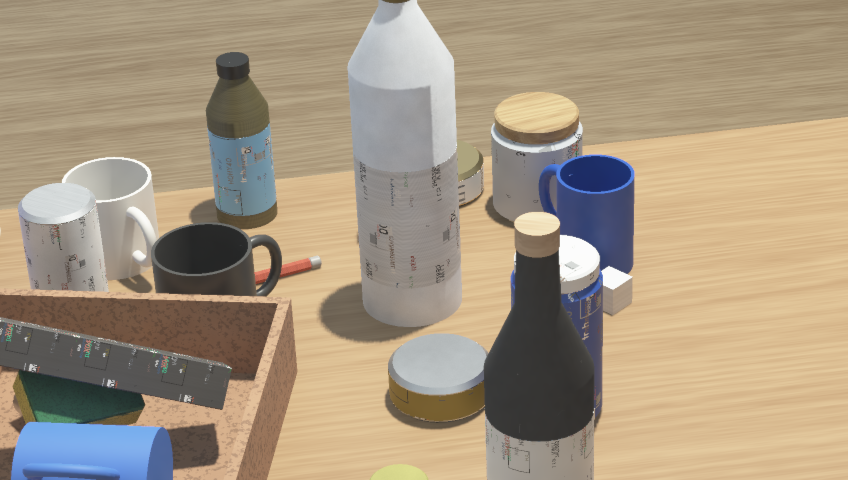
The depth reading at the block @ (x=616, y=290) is 6.0 feet.
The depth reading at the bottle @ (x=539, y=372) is 4.6 feet.
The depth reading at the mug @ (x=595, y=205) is 6.0 feet.
